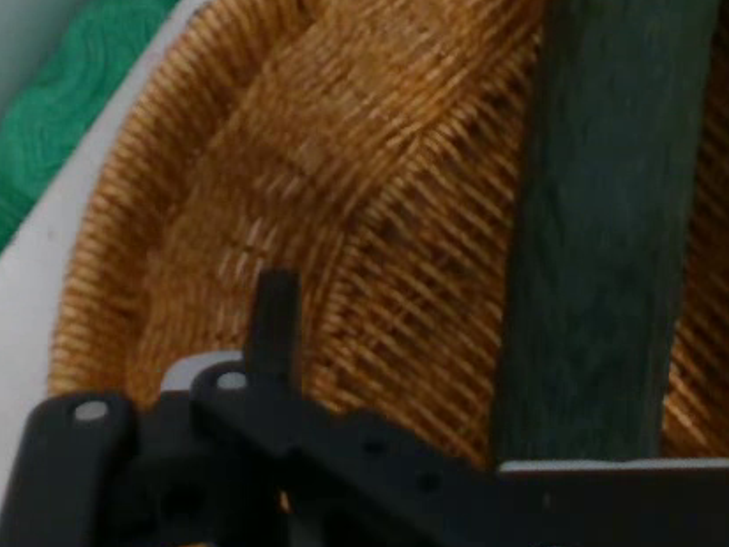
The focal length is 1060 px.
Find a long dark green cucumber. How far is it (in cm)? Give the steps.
Position in the image: (595, 262)
Endpoints: (533, 94), (699, 120)
Span in pixels = √((699 - 533)² + (120 - 94)²) = 168 px
Actual span ≈ 3.7 cm
Depth = focal length · actual span / span in pixels = 1060 · 3.7 / 168 = 23.3 cm
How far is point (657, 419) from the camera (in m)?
0.22
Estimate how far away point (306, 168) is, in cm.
27.0
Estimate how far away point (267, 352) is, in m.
0.14
